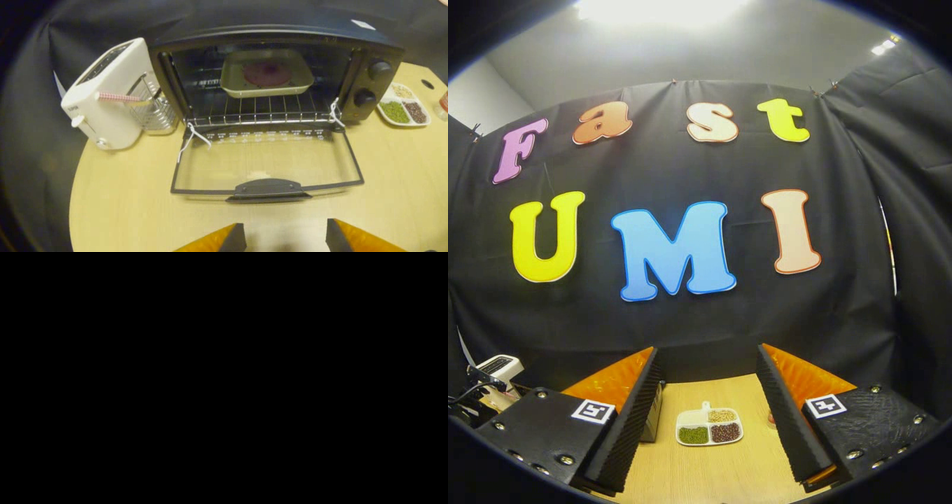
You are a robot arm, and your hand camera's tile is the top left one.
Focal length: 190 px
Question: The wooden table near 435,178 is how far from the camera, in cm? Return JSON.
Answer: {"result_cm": 17}

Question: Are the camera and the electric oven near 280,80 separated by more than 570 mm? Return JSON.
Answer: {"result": false}

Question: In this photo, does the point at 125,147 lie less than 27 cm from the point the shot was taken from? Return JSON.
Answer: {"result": false}

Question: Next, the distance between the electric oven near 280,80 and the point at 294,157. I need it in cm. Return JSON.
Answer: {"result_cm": 16}

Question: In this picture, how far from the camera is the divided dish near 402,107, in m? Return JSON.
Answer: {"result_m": 0.29}

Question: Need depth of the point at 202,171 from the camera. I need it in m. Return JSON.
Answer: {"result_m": 0.30}

